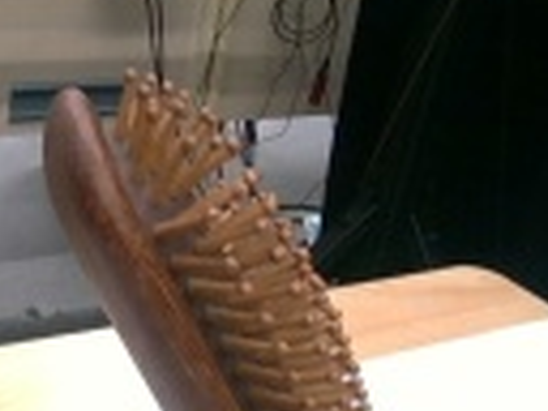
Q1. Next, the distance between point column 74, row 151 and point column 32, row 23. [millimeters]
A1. About 1359 mm.

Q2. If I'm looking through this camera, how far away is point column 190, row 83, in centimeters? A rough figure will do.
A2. About 169 cm.

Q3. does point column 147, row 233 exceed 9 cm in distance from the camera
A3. Yes.

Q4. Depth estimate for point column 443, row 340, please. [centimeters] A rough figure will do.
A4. About 60 cm.

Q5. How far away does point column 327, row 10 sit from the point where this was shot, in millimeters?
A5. About 1791 mm.

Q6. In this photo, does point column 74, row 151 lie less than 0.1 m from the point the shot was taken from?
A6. No.

